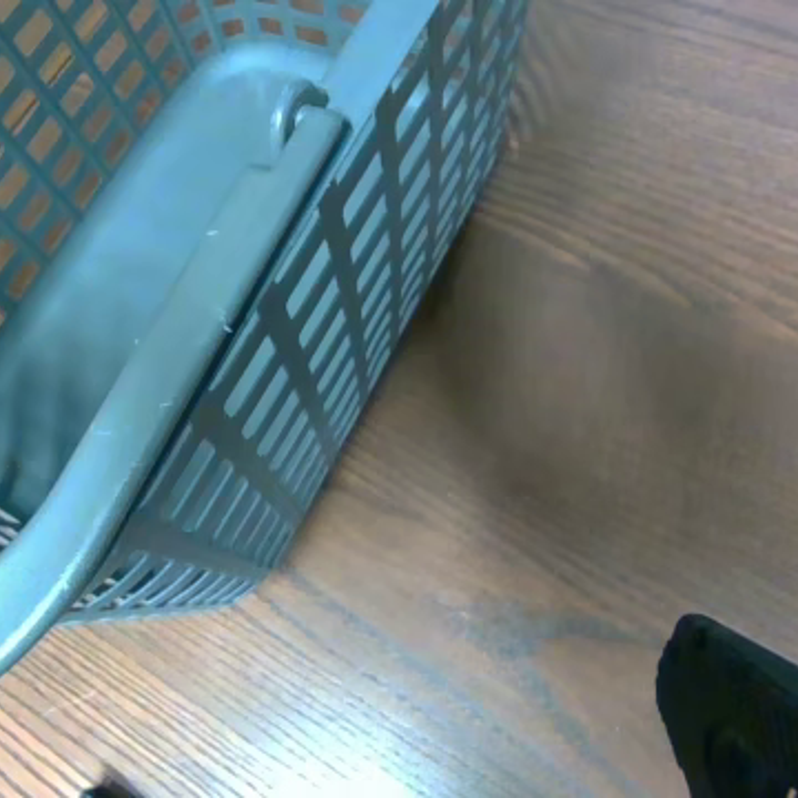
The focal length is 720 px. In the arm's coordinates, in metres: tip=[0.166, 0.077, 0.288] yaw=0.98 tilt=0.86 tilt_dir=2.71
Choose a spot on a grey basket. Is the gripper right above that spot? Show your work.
Grey basket: at (23, 240)
Where the gripper would land: (413, 687)
Offset right in the picture: about -0.225 m
Offset up in the picture: about 0.254 m
Picture right, in the arm's axes = (cos(yaw), sin(yaw)) = (cos(0.98), sin(0.98)) = (0.557, 0.830)
Picture up, in the arm's axes = (-sin(yaw), cos(yaw)) = (-0.830, 0.557)
Move = offset right * picture right + offset up * picture up = -0.225 * (0.557, 0.830) + 0.254 * (-0.830, 0.557) = (-0.336, -0.045) m
Goal = tip + move = (0.166, 0.077) + (-0.336, -0.045) = (-0.170, 0.032) m
Distance to move = sqrt((-0.336)^2 + (-0.045)^2) = 0.339 m
Lined up (within 0.02 m)? 0.339 >= 0.02, so no
